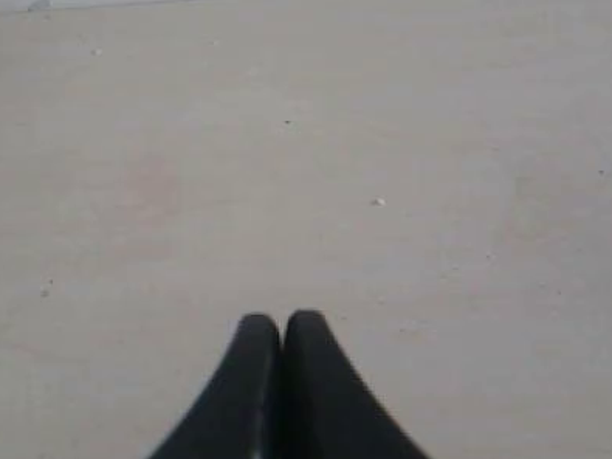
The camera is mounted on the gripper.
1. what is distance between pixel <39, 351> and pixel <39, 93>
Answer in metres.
Around 0.255 m.
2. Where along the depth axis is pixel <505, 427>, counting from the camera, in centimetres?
30.4 cm.
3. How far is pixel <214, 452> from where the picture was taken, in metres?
It's 0.080 m away.
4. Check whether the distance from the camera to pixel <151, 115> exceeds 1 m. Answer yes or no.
No.
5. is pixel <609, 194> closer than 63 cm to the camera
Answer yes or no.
Yes.
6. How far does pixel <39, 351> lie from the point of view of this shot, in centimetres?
35.2 cm, roughly.
